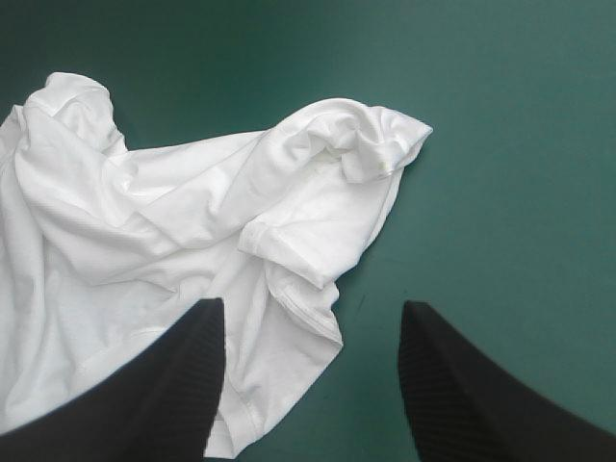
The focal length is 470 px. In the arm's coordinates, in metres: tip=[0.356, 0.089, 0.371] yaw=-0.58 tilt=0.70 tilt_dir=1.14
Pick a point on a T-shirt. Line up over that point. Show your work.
T-shirt: at (172, 249)
Where the gripper would land: (348, 362)
Gap right in the picture ≈ -0.159 m
Gap up in the picture ≈ 0.094 m
Picture right, in the arm's axes = (cos(yaw), sin(yaw)) = (cos(-0.58), sin(-0.58)) = (0.836, -0.548)
Picture up, in the arm's axes = (-sin(yaw), cos(yaw)) = (0.548, 0.836)
Move = gap right × picture right + gap up × picture up = -0.159 × (0.836, -0.548) + 0.094 × (0.548, 0.836) = (-0.081, 0.166) m
New position = tip + move = (0.356, 0.089) + (-0.081, 0.166) = (0.275, 0.255) m
Length of the move = √((-0.081)² + 0.166²) = 0.185 m
Lined up before the move (within 0.02 m)? 0.185 ≥ 0.02, so no
